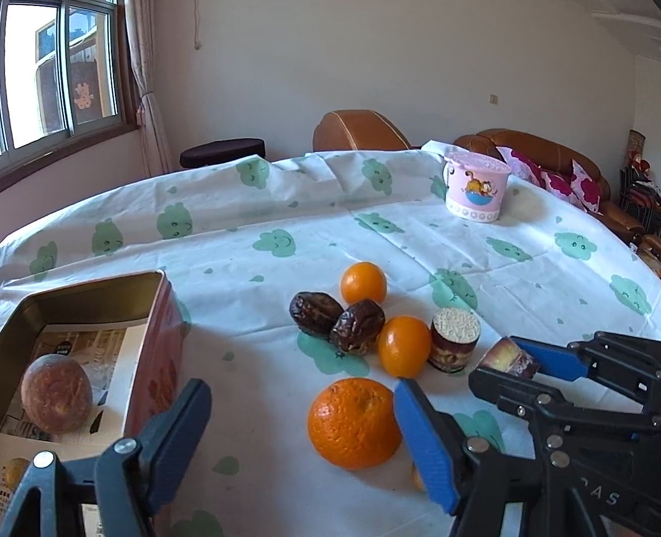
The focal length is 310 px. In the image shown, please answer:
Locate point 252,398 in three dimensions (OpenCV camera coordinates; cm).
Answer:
(-4.4, 7.4, 16.2)

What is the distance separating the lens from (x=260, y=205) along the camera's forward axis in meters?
0.37

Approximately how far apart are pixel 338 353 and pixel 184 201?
27.6cm

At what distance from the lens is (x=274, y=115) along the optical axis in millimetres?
2210

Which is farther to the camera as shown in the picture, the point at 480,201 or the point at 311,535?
the point at 480,201

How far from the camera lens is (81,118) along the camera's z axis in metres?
1.26

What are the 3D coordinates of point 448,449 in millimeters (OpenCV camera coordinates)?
(34, 48, 70)

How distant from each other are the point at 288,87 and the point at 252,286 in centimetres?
236.2

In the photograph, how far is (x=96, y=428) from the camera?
0.413ft

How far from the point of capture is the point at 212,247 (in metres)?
0.32

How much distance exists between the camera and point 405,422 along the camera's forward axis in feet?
0.32

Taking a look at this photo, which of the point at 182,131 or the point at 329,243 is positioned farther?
the point at 182,131

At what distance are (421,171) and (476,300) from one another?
29.7cm

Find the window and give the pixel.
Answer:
(23, 74)

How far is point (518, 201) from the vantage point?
1.383ft

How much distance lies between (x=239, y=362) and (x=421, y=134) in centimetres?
268.8

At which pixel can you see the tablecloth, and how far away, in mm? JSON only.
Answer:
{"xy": [260, 210], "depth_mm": 371}

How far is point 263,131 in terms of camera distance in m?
2.26

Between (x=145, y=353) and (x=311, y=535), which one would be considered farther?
(x=145, y=353)
